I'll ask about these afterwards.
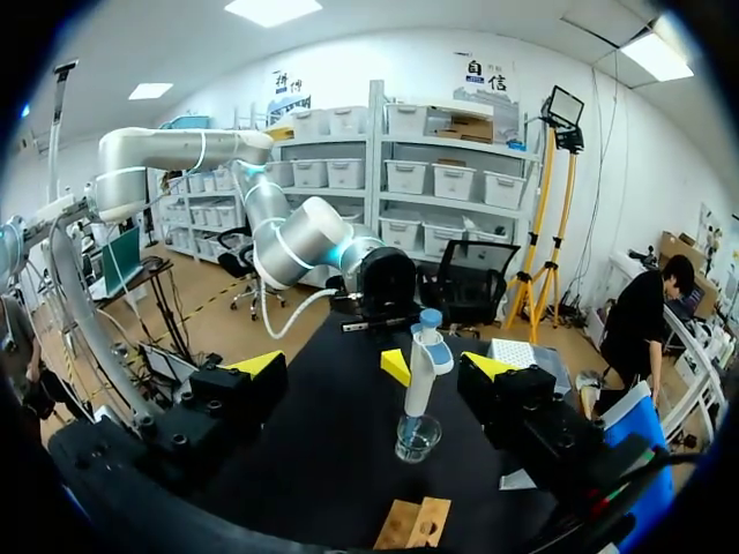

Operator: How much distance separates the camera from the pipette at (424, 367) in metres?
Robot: 0.19 m.
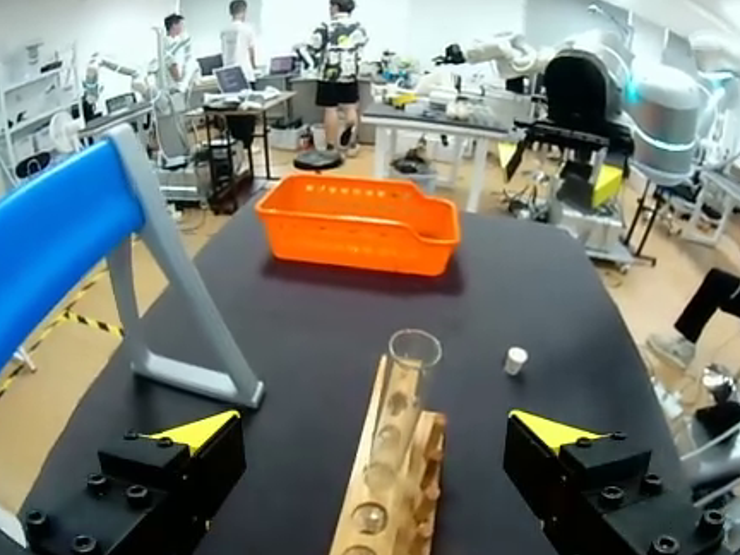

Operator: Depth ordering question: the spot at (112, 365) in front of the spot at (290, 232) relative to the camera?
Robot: Yes.
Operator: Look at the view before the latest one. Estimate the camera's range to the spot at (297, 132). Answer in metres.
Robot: 1.67 m.
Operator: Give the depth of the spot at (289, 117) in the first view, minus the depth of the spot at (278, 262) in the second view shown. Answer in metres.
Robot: 1.12 m.
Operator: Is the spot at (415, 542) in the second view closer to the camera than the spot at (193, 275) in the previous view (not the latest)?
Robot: Yes.
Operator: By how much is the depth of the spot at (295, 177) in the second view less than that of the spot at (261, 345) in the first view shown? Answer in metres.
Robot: 0.95 m.
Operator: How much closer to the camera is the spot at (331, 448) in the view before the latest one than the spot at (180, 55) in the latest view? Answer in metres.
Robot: 2.17 m.
